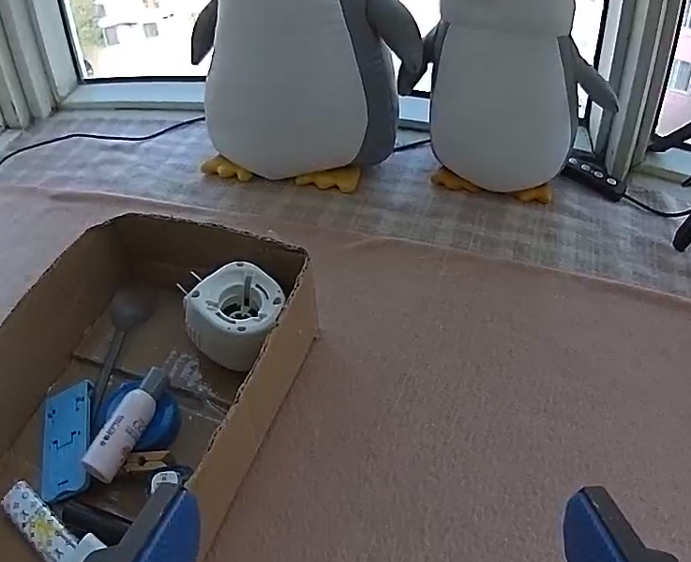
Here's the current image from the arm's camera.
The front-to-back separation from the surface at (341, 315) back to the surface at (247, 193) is 4.7 inches.
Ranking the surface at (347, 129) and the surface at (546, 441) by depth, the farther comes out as the surface at (347, 129).
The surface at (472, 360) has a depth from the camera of 13.9 inches.
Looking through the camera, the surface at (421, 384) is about 13.5 inches away.
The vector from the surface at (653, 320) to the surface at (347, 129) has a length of 11.3 inches.
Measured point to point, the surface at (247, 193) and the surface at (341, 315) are 7.0 inches apart.
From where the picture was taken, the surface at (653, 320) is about 14.6 inches away.
